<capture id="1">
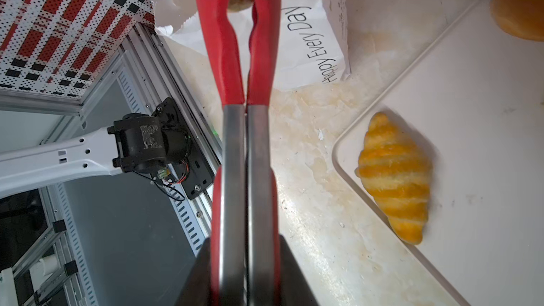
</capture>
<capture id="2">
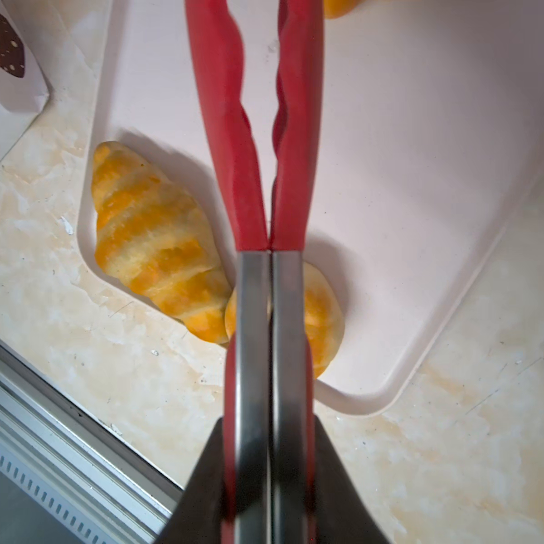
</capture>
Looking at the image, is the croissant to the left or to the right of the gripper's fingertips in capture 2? left
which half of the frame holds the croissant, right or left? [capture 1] right
